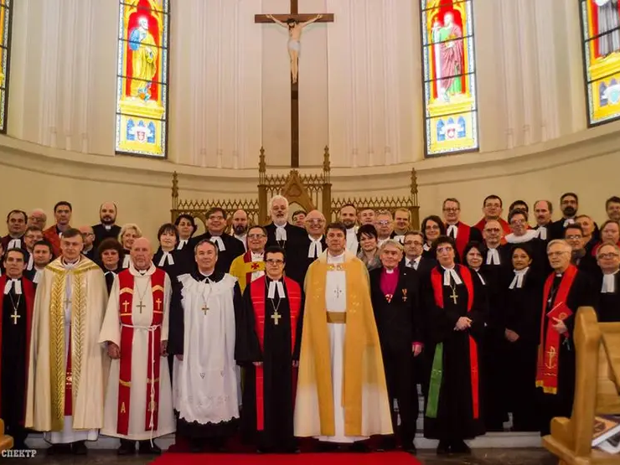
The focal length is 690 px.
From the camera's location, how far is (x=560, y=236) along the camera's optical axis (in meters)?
7.90

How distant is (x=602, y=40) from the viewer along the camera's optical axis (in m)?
11.6

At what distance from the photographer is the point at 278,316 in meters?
5.80

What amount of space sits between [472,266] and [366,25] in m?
8.44

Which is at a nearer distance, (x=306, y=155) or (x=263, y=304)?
(x=263, y=304)

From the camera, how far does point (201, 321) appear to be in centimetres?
582

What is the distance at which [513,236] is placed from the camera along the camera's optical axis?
7464mm

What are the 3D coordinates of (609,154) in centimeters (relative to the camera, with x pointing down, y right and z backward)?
(-122, 467, -1084)

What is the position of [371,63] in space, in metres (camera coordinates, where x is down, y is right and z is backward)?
(-3.30, 1.20, -13.44)

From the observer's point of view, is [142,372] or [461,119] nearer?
[142,372]

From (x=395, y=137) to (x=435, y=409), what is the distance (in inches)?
322

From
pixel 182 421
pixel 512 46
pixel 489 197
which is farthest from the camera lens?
pixel 512 46

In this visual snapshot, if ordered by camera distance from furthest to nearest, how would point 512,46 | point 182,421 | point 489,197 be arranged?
point 512,46 > point 489,197 > point 182,421

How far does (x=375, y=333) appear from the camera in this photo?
5799 mm

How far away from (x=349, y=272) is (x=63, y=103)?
807cm

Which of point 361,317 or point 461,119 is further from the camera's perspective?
point 461,119

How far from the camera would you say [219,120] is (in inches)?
524

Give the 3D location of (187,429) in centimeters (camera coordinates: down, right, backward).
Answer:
(161, -100, -559)

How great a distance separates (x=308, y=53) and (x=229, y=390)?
9.38 meters

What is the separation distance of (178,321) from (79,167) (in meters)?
7.15

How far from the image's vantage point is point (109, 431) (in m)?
5.77

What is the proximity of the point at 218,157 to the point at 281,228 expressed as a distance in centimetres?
588

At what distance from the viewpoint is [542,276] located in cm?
663
